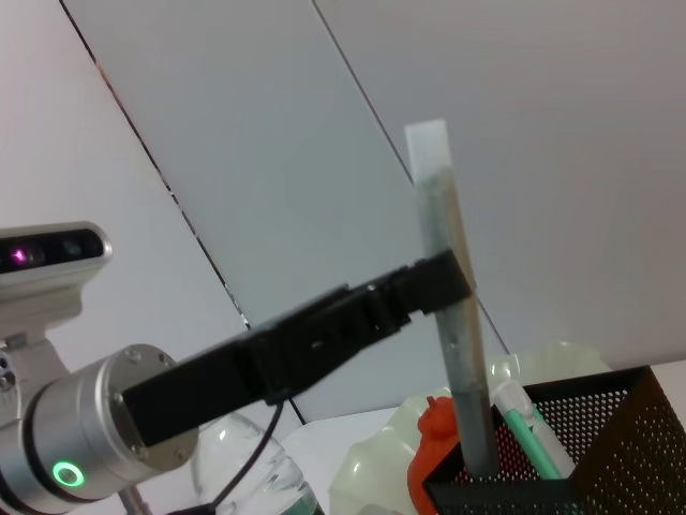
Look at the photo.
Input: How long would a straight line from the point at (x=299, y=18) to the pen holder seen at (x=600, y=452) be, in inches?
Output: 21.1 inches
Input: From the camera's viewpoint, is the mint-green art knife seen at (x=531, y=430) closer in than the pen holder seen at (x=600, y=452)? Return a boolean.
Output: False
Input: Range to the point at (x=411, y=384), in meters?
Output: 0.761 meters
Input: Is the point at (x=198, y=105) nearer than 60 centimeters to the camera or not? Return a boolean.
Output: False
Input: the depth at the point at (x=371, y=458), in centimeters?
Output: 51.7 centimeters
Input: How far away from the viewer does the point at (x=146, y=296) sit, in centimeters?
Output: 88.6 centimeters
